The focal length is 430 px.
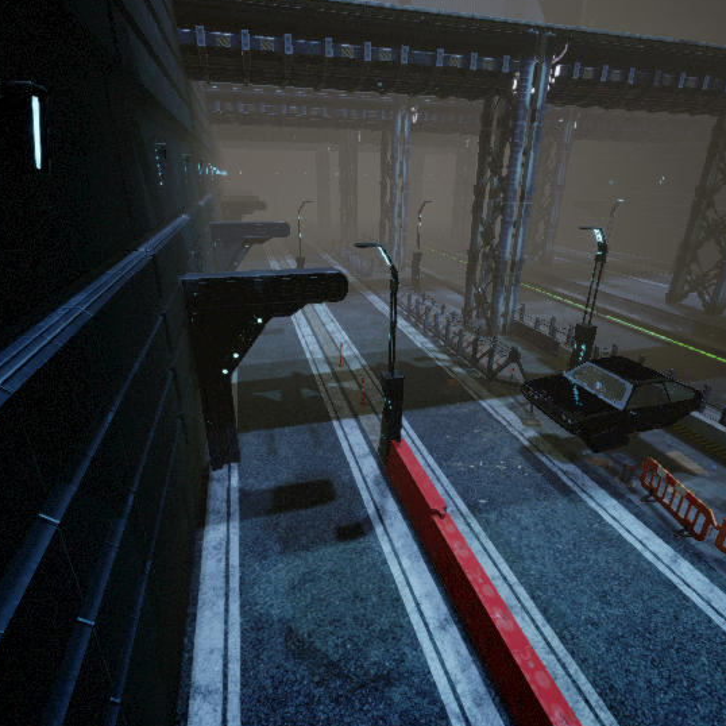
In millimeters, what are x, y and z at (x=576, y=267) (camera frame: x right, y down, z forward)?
(18405, -8218, 36628)

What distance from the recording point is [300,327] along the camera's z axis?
71.2 ft

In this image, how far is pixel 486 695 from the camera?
639 centimetres

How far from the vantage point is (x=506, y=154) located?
61442mm

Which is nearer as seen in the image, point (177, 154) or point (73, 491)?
point (73, 491)

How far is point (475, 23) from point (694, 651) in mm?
18822

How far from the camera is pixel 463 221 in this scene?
49465 mm

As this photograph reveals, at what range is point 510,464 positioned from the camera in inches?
449

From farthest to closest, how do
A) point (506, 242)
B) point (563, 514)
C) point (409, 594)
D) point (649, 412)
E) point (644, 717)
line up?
1. point (506, 242)
2. point (649, 412)
3. point (563, 514)
4. point (409, 594)
5. point (644, 717)

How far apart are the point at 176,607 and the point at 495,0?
66772 mm

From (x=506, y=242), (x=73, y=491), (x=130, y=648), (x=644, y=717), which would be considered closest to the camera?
(x=73, y=491)

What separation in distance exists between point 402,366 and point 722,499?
10.4 m

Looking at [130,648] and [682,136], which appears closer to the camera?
[130,648]

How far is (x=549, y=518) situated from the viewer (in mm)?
9609

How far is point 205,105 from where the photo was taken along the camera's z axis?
26.5m

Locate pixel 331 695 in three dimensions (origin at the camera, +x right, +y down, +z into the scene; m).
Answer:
(-0.46, 4.85, 6.38)

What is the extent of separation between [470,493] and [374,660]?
4557mm

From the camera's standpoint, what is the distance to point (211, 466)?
11352mm

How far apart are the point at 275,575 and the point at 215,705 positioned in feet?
7.28

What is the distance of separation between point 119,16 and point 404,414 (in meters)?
11.2

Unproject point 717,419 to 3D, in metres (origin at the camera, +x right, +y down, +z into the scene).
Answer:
(11.90, 1.86, 14.29)

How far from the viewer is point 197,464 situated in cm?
1041

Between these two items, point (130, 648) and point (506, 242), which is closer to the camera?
point (130, 648)
